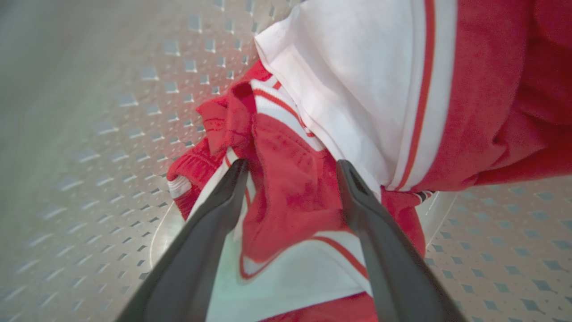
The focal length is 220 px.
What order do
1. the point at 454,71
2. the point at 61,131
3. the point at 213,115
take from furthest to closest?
the point at 213,115 → the point at 454,71 → the point at 61,131

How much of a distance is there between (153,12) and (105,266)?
0.447ft

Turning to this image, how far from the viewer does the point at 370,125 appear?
4.74 inches

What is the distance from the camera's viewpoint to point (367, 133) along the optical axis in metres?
0.125

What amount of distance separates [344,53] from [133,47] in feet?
0.279

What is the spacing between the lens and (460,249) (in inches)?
6.21

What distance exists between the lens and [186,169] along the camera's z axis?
0.134 meters

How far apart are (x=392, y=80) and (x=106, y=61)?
0.110 meters

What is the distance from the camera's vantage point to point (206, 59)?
9.8 centimetres

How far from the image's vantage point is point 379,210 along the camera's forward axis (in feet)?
0.248

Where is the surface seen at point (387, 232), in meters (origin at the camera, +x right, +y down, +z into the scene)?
(0.032, 0.025, 0.068)

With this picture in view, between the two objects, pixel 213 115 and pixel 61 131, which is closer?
pixel 61 131

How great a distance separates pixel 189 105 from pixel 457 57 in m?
0.123

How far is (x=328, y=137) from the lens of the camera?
0.400 feet

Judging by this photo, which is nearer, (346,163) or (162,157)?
(346,163)

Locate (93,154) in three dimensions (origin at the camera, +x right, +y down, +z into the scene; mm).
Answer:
(-74, 0, 81)

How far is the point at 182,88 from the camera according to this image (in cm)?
9.9

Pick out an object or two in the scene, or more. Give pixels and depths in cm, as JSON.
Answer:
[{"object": "clothing", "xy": [357, 112], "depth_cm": 12.0}]
